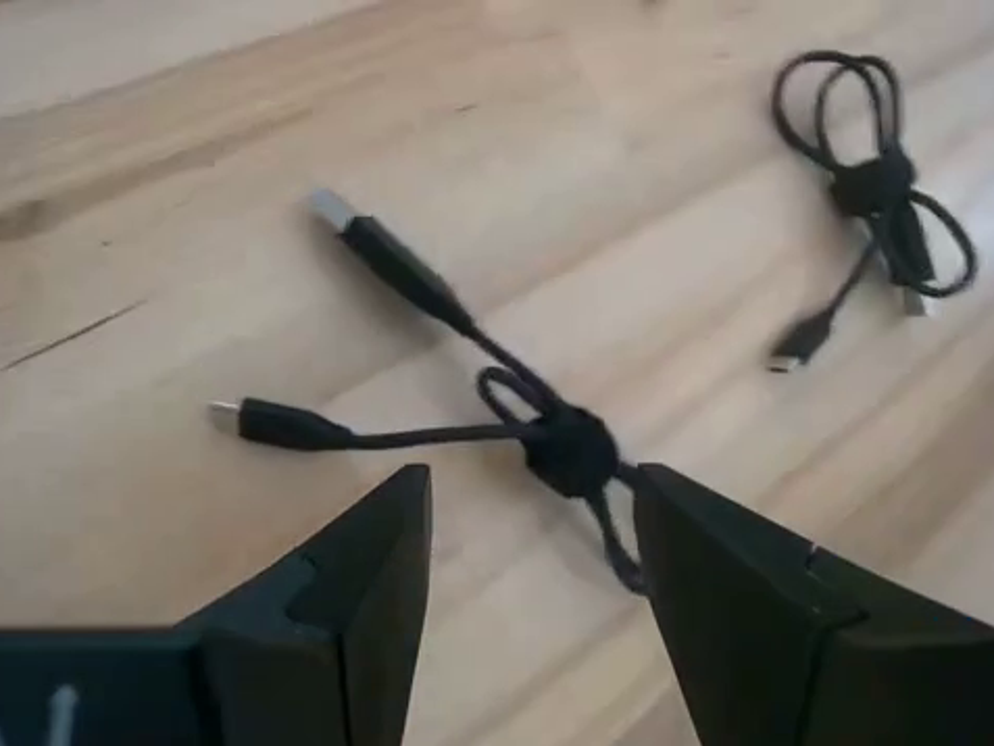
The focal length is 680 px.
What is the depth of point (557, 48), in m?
0.209
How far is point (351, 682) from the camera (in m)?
0.061
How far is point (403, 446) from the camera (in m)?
0.167
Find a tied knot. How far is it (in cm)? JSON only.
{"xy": [876, 184], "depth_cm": 23.2}
